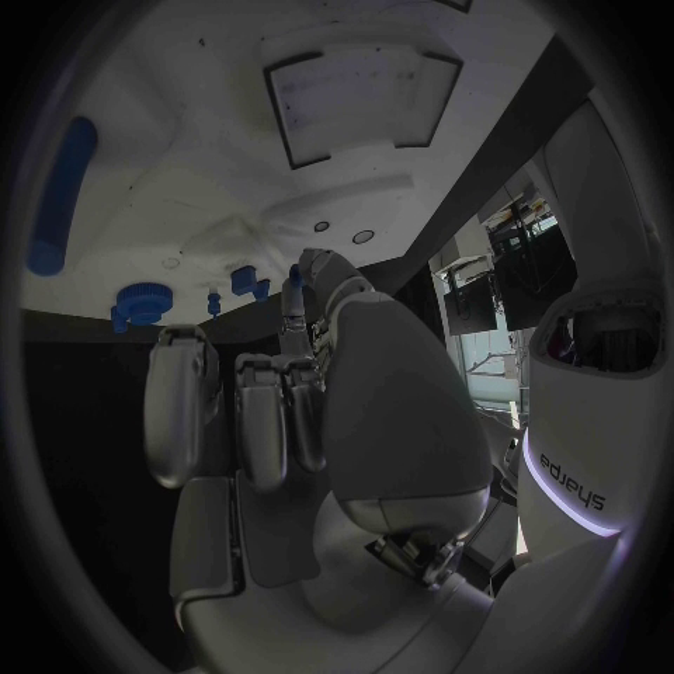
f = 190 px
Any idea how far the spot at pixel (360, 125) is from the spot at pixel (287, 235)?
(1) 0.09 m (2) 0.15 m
1
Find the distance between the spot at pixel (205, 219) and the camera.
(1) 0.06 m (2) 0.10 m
2
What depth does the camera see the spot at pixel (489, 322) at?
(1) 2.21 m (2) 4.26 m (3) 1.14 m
3
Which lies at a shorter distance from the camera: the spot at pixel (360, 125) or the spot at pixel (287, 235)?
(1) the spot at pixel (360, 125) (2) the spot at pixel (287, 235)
1
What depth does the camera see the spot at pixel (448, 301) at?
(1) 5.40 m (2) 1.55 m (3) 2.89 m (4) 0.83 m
2
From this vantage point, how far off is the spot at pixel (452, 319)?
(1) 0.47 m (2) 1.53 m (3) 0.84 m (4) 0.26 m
2
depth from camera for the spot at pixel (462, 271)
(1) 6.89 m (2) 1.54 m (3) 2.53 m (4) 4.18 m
2
